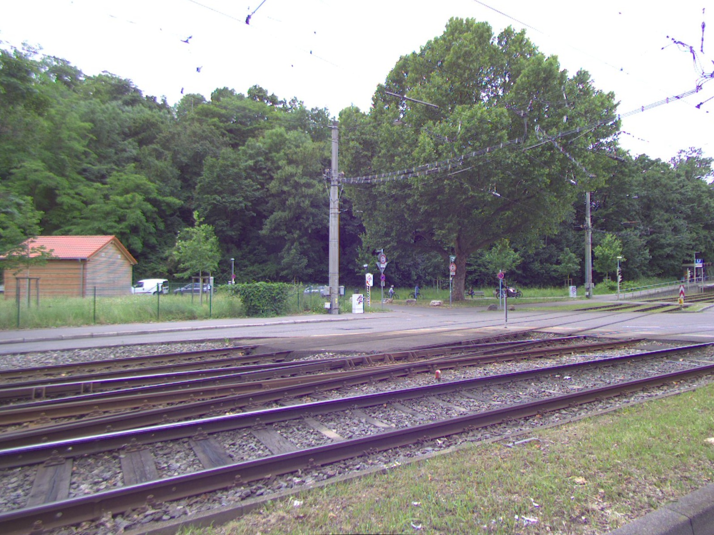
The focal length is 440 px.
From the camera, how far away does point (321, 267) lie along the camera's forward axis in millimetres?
56155

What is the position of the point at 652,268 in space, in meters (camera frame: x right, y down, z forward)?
(41.79, 0.08, 61.19)

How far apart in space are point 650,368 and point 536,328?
6780 mm

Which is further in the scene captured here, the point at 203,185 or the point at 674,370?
the point at 203,185

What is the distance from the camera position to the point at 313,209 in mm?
50969

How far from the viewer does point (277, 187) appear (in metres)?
51.5

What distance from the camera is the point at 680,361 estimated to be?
8938 mm

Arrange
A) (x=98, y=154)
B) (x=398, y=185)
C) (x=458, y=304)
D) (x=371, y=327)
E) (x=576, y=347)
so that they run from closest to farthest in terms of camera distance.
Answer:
(x=576, y=347)
(x=371, y=327)
(x=458, y=304)
(x=398, y=185)
(x=98, y=154)

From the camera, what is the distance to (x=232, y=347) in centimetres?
1120

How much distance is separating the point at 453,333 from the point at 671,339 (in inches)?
240

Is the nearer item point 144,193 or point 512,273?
point 144,193

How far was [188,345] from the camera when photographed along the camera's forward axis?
11217 millimetres

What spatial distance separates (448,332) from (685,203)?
7197 cm

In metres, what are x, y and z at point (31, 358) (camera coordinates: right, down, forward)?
(-6.80, 1.84, 9.36)

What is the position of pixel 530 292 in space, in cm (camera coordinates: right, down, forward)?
(1922, 266, 4829)

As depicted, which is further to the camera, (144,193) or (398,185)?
(144,193)

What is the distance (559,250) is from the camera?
175 ft

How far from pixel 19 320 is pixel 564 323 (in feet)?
69.3

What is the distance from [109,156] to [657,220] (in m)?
74.1

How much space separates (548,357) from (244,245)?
48.8 m

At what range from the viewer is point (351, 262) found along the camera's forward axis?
55.0 metres

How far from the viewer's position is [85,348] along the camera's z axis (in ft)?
33.3

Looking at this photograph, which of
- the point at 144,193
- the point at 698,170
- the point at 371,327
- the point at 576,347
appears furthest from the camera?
the point at 698,170
